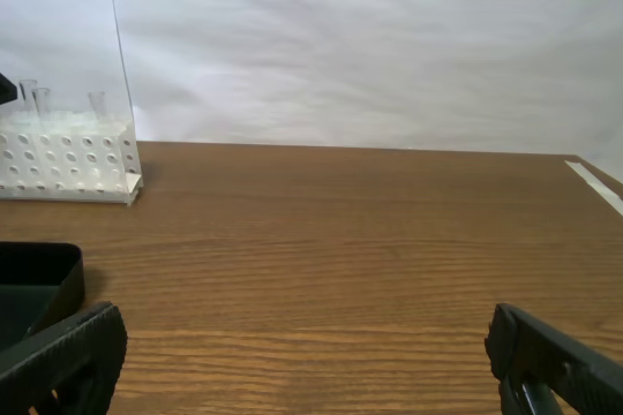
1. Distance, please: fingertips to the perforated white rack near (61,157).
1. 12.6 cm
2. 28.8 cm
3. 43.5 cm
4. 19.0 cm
3. 43.5 cm
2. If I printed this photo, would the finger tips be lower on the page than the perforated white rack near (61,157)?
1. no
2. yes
2. yes
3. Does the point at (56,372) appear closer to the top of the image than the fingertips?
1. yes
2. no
2. no
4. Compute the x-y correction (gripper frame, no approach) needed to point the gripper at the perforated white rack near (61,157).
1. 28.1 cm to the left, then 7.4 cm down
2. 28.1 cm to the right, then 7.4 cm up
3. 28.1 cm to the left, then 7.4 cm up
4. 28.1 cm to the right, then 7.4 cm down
1. 28.1 cm to the left, then 7.4 cm down
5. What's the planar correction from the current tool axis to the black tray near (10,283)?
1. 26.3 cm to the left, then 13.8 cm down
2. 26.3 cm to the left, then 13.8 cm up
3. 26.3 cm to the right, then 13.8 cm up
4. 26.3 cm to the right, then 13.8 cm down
1. 26.3 cm to the left, then 13.8 cm down
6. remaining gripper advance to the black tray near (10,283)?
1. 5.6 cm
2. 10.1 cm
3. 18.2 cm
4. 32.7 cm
3. 18.2 cm
